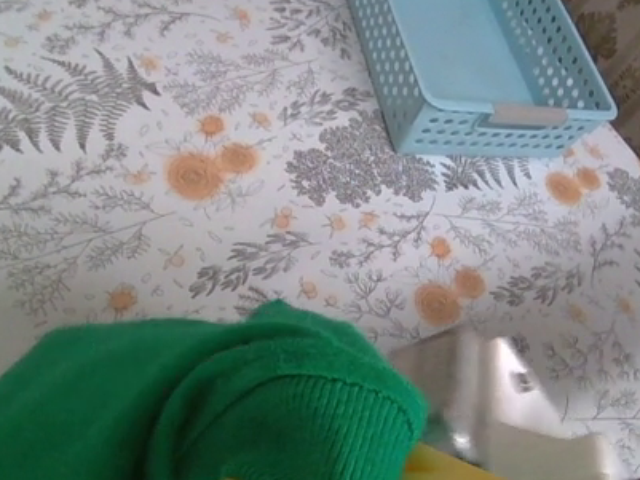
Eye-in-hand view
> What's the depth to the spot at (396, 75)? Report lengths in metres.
0.555
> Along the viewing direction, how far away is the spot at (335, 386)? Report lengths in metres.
0.078
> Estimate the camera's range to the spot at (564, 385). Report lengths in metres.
0.497
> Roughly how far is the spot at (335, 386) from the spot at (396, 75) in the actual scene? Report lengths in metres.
0.509
